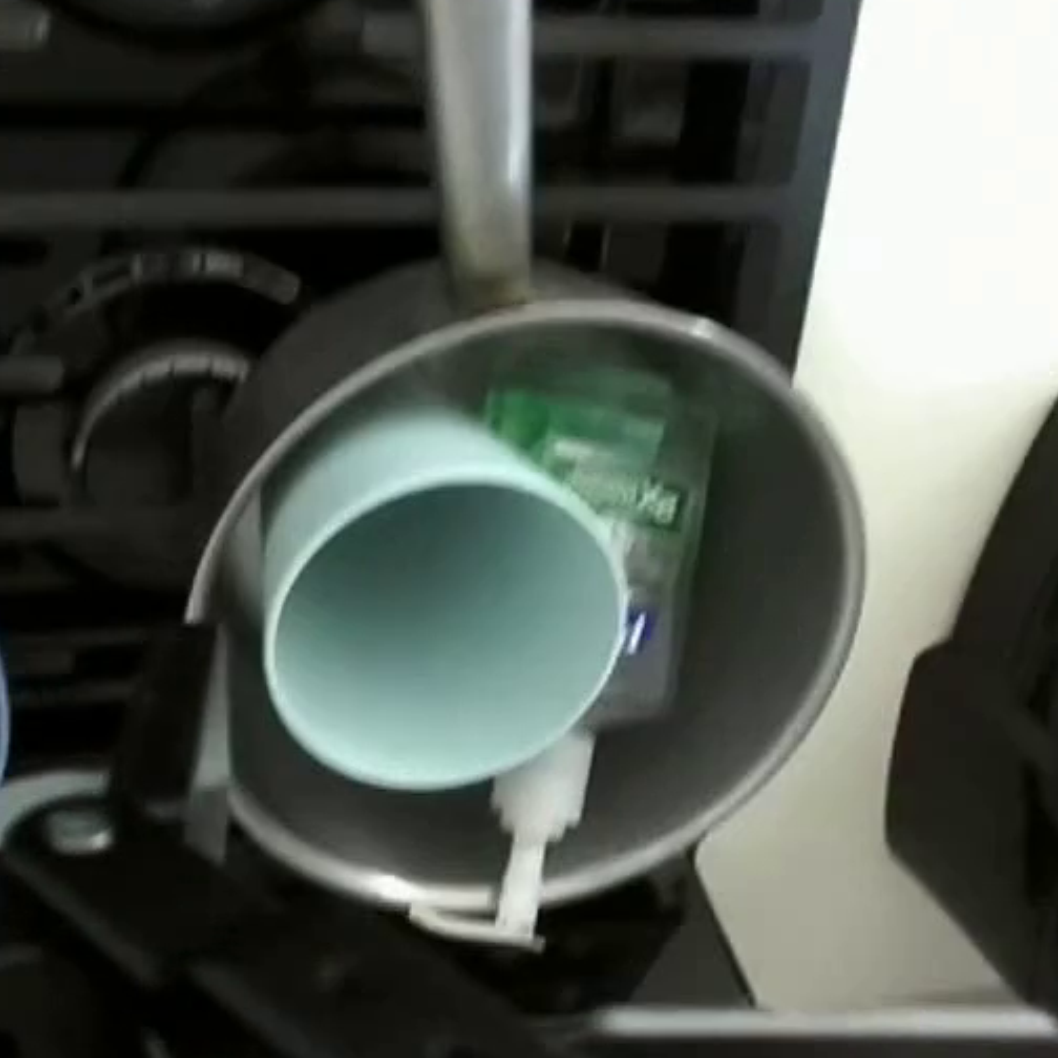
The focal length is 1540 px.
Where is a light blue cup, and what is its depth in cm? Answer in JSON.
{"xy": [441, 569], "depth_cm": 45.5}
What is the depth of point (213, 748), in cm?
14.2
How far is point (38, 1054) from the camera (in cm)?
11.6
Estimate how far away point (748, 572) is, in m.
0.478
